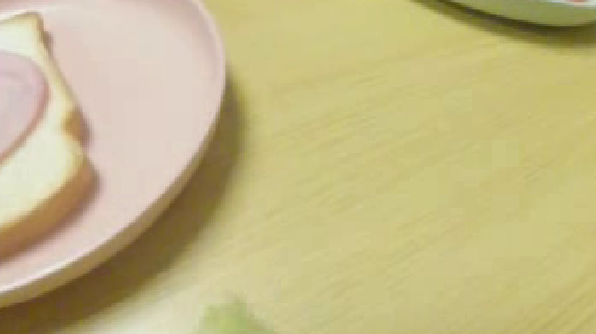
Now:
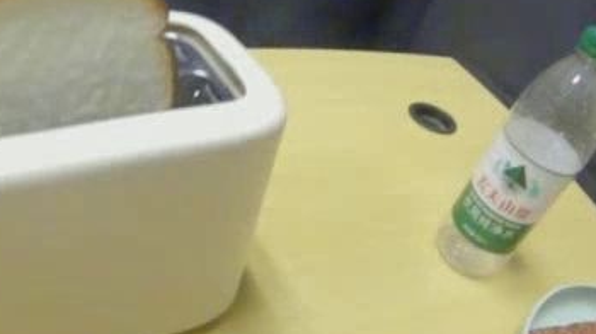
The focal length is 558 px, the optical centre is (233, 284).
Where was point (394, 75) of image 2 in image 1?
out of view
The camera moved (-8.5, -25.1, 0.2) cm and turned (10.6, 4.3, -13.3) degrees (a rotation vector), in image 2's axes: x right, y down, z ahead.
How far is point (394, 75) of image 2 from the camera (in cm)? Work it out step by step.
In image 1: out of view, so can't triangulate
Depth ≈ 59.0 cm
